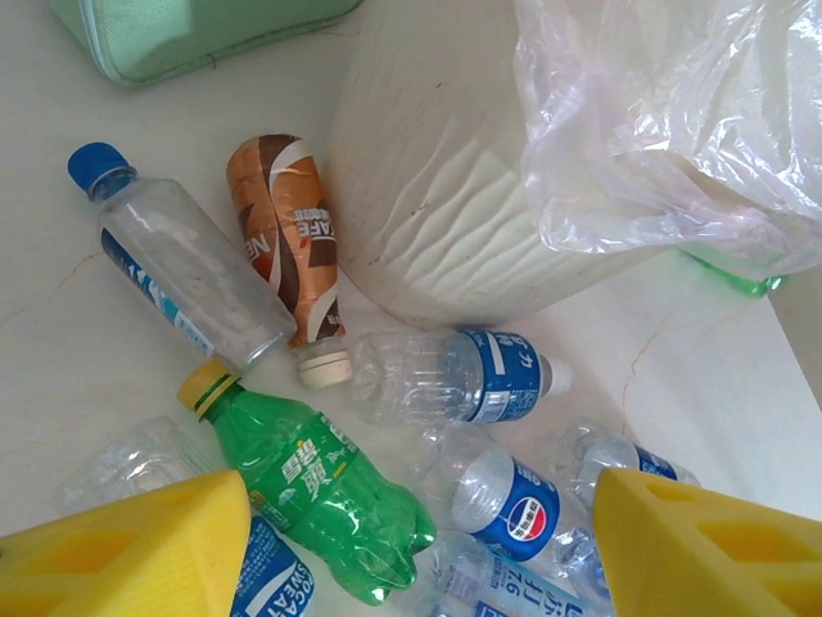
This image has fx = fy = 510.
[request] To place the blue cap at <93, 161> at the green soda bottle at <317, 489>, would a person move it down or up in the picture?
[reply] down
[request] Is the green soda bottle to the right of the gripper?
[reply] no
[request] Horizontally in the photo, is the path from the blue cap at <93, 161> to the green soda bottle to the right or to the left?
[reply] right
